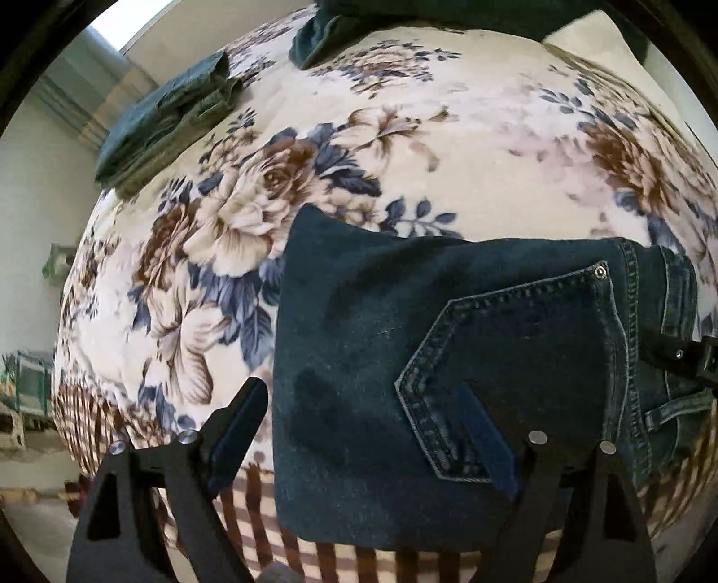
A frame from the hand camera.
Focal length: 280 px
I'd like to know the distance between the folded jeans at 448,380 and the flowered blanket at 448,149. (in cm) Tell me briefly. Answer: It comes to 17.6 centimeters.
I'd like to know the distance between point 225,188 and point 446,176. (in cm) Tell me briefly. Answer: It comes to 23.3 centimeters.
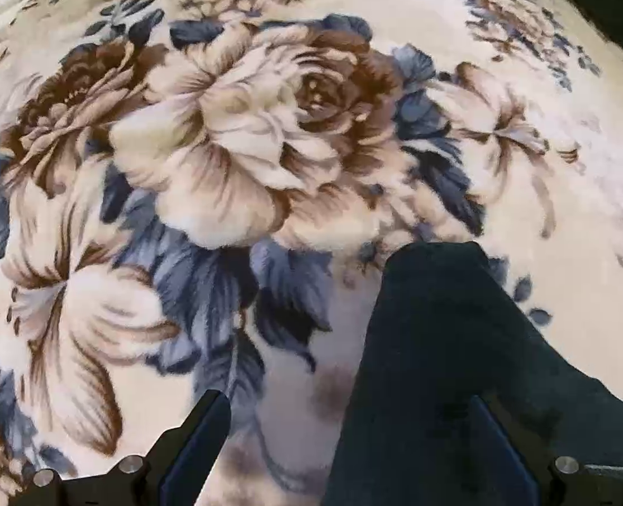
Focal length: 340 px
I'd like to know the distance between point 295,223 and point 595,278. (in cm) Tell me briefly. Answer: It comes to 18.1 centimeters.
I'd like to know the distance between point 183,292 and the floral blanket at 244,143. (in cm) Tell me briefly. Answer: It comes to 8.0 centimeters.
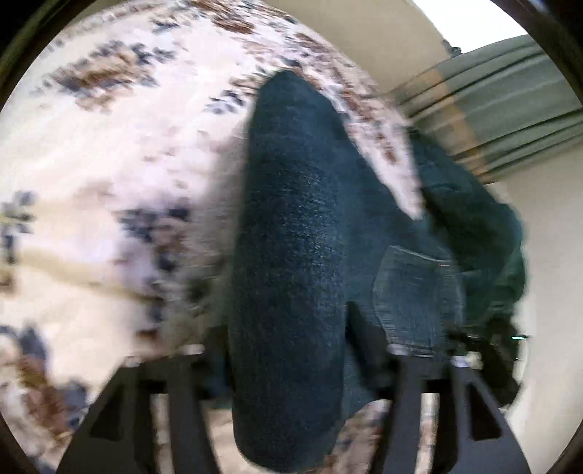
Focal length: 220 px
I'd like to know the distance between point 413,160 and point 189,89. (in cm) Tell me briefly. Answer: It comes to 76.1 centimeters.
I'd like to know the distance between point 145,180 and point 136,186. (in cm) Tell me briefly. Answer: It comes to 1.3 centimeters.
